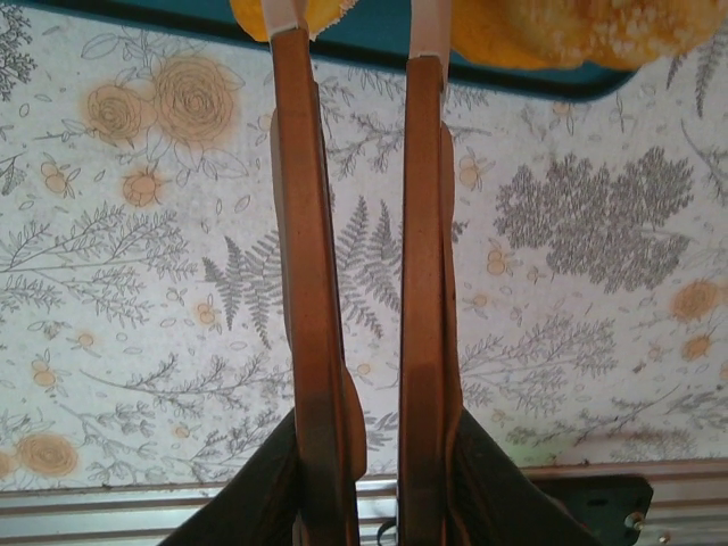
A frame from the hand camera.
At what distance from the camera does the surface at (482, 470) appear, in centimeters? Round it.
around 6 centimeters
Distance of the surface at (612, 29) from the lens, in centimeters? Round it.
around 15 centimeters
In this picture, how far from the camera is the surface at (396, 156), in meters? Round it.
around 0.24 meters
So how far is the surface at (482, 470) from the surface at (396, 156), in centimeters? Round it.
around 20 centimeters
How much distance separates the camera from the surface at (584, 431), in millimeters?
around 329 millimeters
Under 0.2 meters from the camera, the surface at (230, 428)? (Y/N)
N
